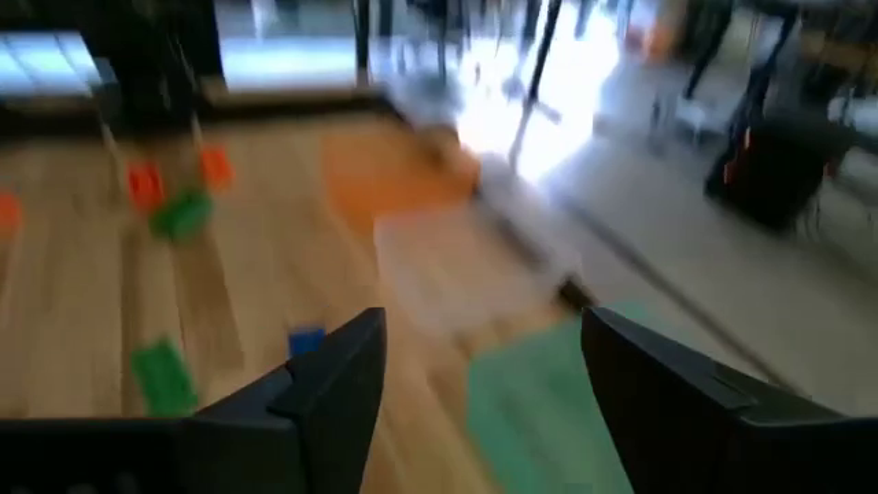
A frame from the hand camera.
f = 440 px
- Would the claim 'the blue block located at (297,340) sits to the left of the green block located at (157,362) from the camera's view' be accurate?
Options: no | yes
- no
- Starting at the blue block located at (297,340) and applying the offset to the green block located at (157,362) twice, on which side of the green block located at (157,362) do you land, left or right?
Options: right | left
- left
